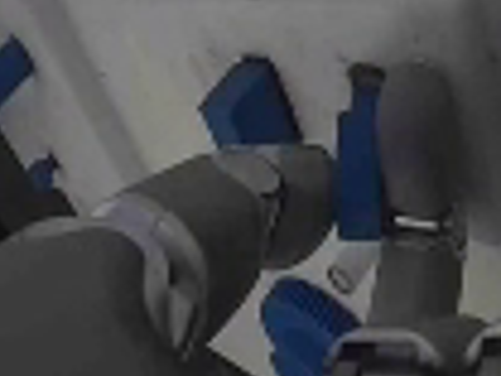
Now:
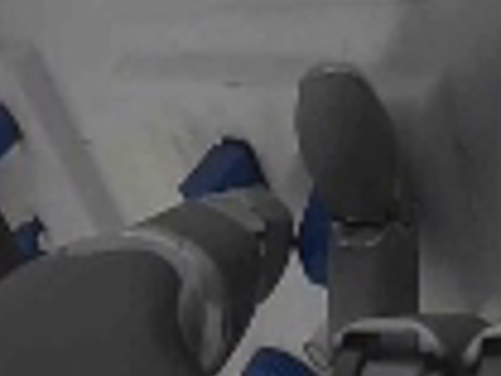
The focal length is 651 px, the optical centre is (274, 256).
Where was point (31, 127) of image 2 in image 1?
[44, 60]
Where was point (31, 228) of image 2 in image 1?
[45, 166]
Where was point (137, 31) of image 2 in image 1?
out of view
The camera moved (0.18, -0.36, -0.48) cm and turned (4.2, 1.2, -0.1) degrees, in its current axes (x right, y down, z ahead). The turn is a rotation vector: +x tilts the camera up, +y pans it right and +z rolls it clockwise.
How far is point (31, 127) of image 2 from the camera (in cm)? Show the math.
Match in image 1: (44, 60)
Lens distortion: too large to triangulate
Depth by eye ≈ 25.1 cm
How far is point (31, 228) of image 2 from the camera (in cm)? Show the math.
Match in image 1: (45, 166)
Lens distortion: too large to triangulate
Depth by eye ≈ 33.0 cm
